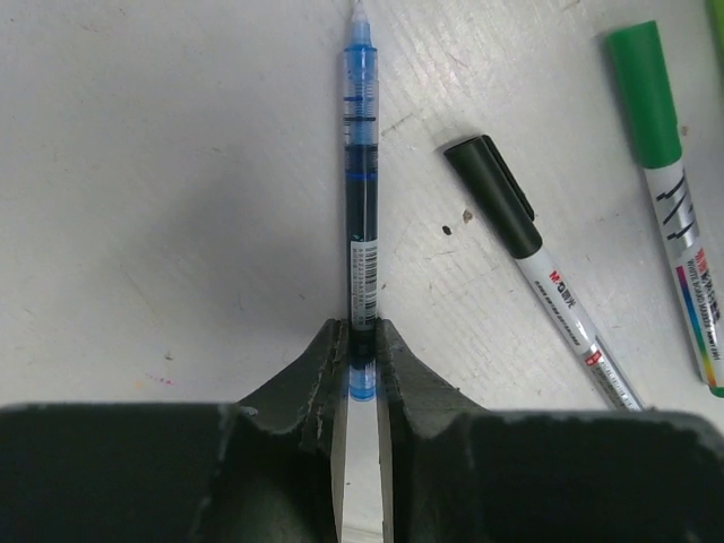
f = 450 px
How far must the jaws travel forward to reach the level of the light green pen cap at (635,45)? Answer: 4.2 centimetres
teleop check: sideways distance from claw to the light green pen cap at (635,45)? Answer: right by 7.3 centimetres
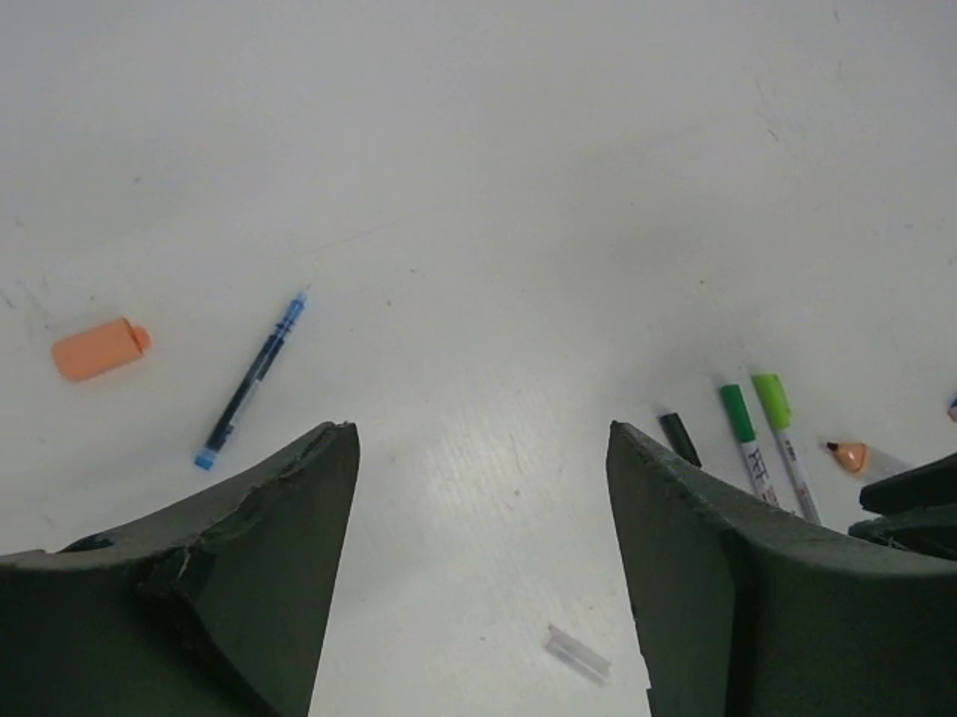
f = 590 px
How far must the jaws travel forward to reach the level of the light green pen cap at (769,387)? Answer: 17.5 centimetres
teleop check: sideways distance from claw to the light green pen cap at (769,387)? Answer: right by 20.5 centimetres
